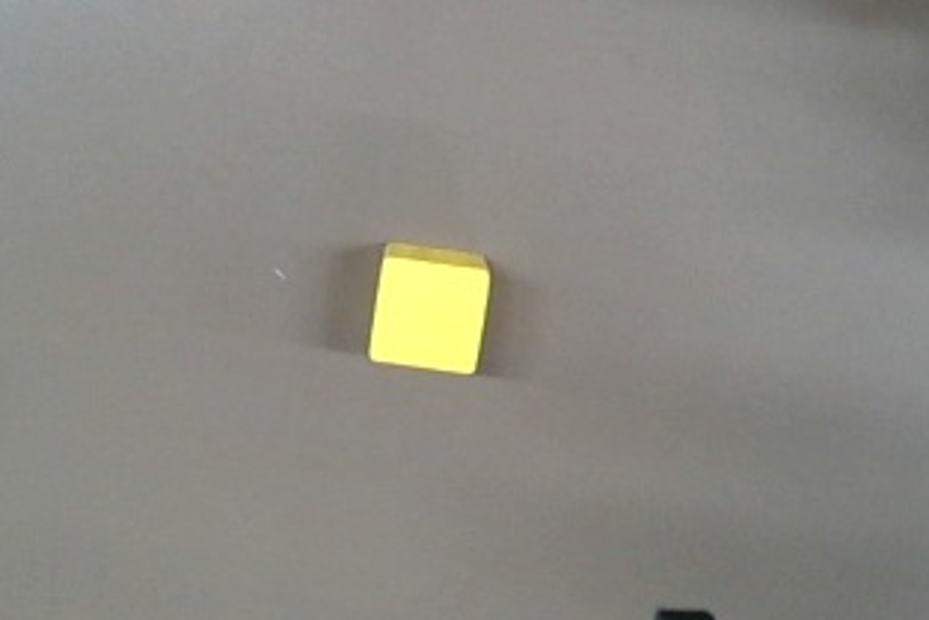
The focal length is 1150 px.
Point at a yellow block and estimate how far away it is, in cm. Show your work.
Pixel: (431, 298)
Endpoints: (422, 366), (439, 251)
Apparent size = √((439 - 422)² + (366 - 251)²) = 116 px
Real size ≈ 5.3 cm
Distance = focal length × real size / apparent size = 1150 × 5.3 / 116 = 52.5 cm
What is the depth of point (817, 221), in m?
0.564
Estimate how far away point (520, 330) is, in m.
0.574
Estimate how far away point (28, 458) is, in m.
0.587
